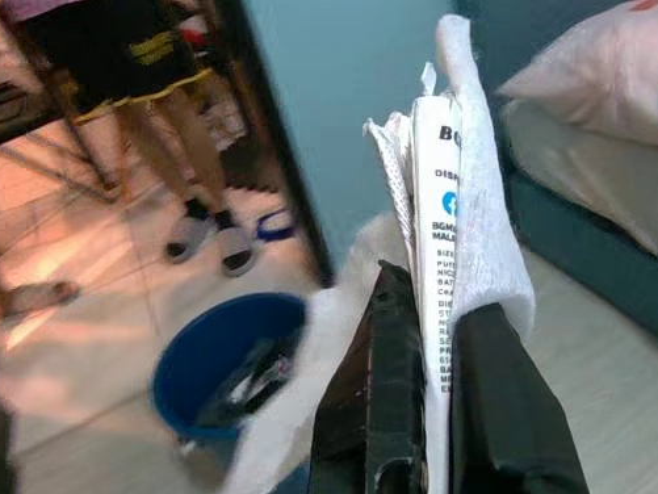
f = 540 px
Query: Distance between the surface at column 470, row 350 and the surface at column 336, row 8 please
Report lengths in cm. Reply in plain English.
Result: That's roughly 99.6 centimeters.
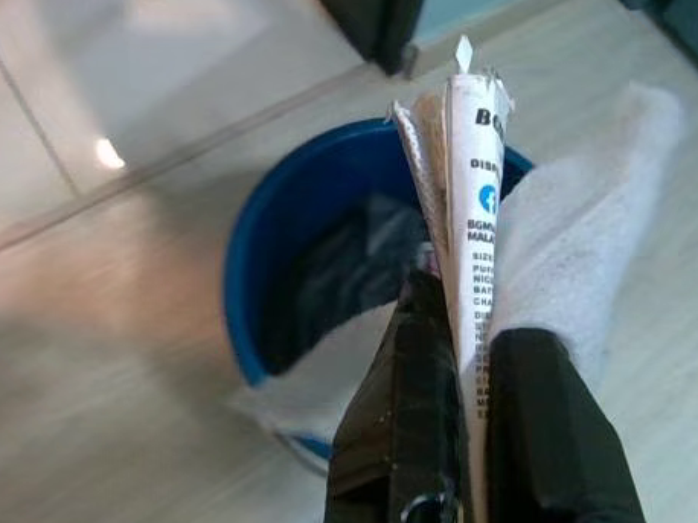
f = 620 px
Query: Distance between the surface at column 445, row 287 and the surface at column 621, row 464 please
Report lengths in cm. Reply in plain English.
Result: That's roughly 3.5 centimeters.
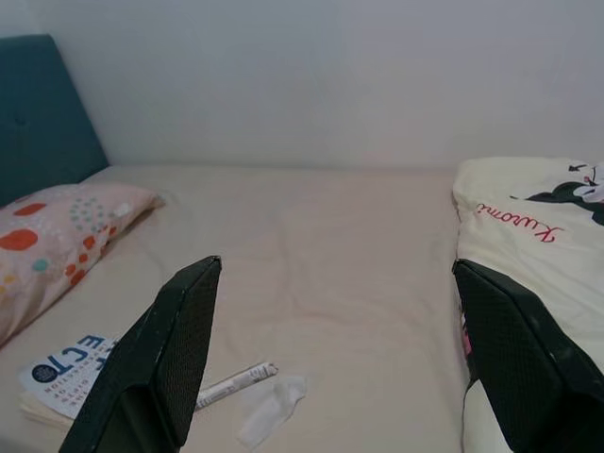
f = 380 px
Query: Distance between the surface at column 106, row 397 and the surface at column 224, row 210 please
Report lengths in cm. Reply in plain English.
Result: That's roughly 92.0 centimeters.
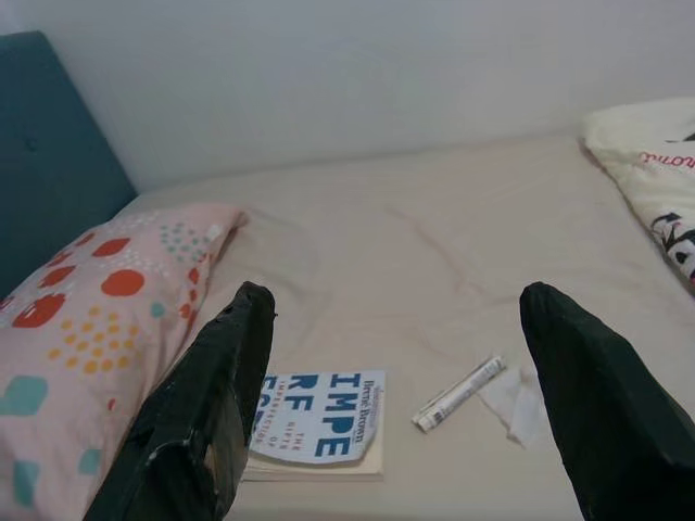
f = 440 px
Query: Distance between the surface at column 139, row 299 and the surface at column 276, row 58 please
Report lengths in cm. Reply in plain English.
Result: That's roughly 64.7 centimeters.
